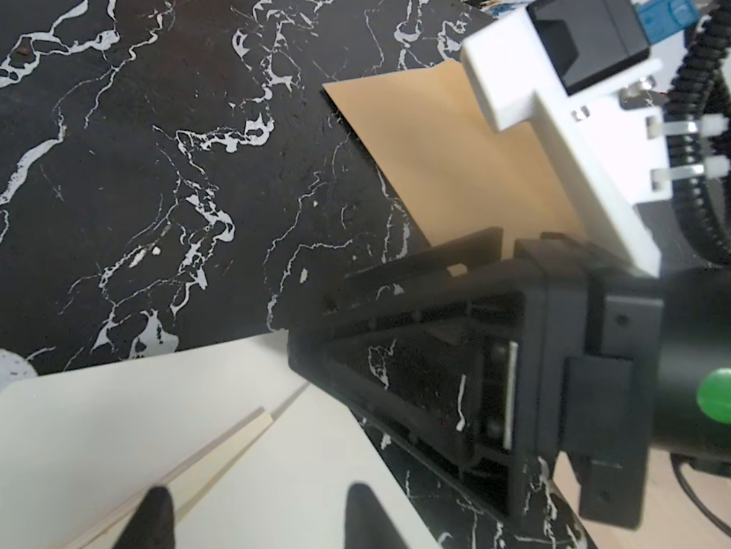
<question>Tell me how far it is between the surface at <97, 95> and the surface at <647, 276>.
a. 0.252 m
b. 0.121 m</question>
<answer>a. 0.252 m</answer>
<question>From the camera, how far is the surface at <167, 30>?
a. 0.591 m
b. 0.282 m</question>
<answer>b. 0.282 m</answer>
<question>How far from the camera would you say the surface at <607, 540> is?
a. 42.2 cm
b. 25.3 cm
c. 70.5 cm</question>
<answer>b. 25.3 cm</answer>
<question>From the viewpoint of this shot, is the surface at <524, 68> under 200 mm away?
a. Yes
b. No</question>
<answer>a. Yes</answer>
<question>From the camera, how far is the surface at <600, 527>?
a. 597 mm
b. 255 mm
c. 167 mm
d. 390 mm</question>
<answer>b. 255 mm</answer>
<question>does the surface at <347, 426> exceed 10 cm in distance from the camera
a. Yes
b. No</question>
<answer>a. Yes</answer>
